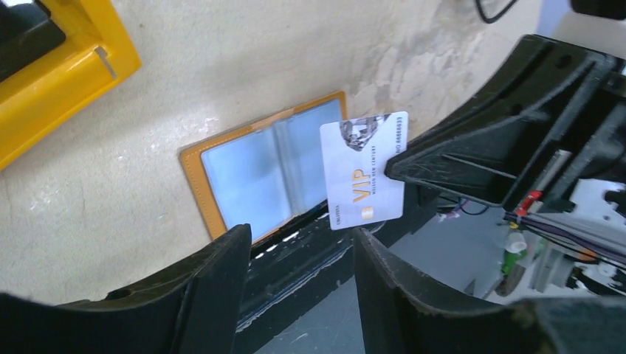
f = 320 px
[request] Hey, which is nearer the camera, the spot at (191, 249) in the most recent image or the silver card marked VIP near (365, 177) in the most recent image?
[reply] The silver card marked VIP near (365, 177) in the most recent image, it seems.
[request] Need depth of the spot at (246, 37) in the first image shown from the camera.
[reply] Around 0.227 m.
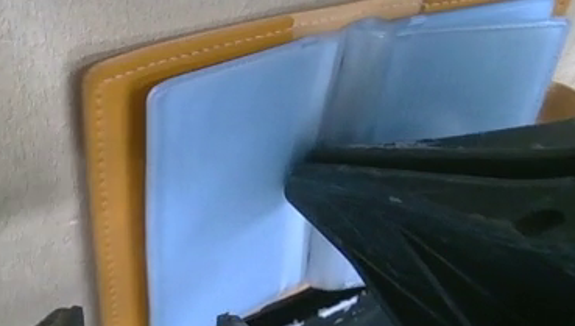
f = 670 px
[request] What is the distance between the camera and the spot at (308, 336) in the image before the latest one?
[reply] Depth: 0.387 m.
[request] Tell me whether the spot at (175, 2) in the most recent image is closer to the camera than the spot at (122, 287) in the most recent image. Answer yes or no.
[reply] yes
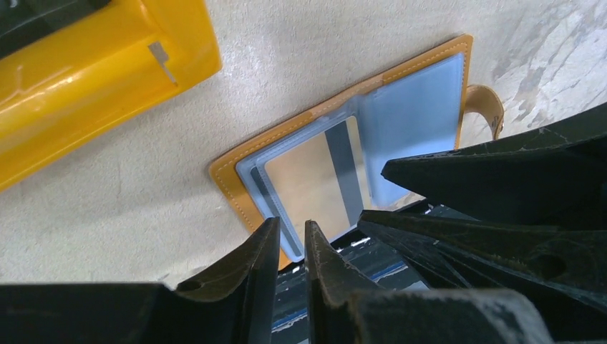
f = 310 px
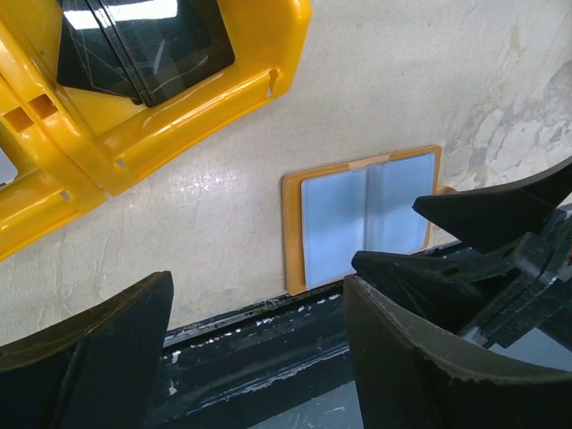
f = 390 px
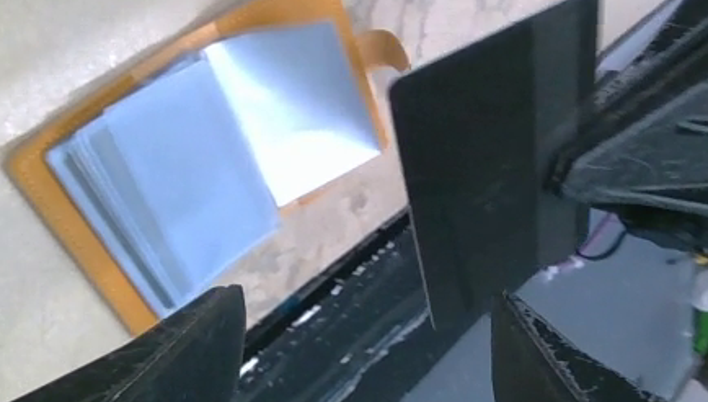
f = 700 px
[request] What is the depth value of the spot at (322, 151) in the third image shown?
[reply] 0.166 m.
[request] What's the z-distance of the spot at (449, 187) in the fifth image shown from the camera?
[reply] 0.159 m, roughly.
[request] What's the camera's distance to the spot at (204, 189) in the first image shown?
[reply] Maybe 0.240 m.
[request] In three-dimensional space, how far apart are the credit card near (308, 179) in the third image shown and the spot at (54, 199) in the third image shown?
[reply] I'd say 0.116 m.
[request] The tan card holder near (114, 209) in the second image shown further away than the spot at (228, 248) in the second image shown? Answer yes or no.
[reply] no
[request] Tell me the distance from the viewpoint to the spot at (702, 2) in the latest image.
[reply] It's 0.179 m away.
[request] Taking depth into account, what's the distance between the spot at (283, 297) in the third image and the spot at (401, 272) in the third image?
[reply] Around 0.127 m, point to point.
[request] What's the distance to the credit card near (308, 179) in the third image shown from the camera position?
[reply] Approximately 0.174 m.
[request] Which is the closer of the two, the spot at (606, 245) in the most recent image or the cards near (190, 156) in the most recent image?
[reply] Looks like the cards near (190, 156) in the most recent image.
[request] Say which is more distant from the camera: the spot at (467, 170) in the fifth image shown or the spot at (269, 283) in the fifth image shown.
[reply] the spot at (269, 283) in the fifth image shown
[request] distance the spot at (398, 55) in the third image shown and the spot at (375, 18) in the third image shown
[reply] That's roughly 0.026 m.
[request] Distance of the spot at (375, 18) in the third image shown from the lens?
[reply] I'd say 0.145 m.
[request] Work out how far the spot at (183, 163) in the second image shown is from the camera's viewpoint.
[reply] Roughly 0.173 m from the viewpoint.
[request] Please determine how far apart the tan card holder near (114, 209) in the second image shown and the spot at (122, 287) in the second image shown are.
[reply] Approximately 0.029 m.
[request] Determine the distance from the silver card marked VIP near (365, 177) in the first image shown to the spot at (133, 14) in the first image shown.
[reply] 0.168 m or so.
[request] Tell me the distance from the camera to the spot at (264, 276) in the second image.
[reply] Somewhere near 0.218 m.
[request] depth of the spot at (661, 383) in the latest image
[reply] Around 0.880 m.
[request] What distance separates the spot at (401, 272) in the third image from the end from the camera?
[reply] 0.303 m or so.
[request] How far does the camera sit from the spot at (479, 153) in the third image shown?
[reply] 0.136 m, roughly.
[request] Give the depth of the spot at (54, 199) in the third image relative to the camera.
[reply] Somewhere near 0.126 m.
